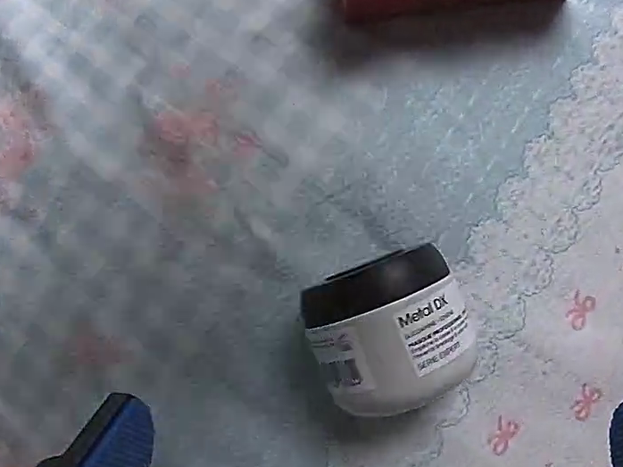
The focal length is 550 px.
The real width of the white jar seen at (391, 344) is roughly 52 millimetres.
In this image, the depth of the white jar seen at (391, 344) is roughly 166 millimetres.
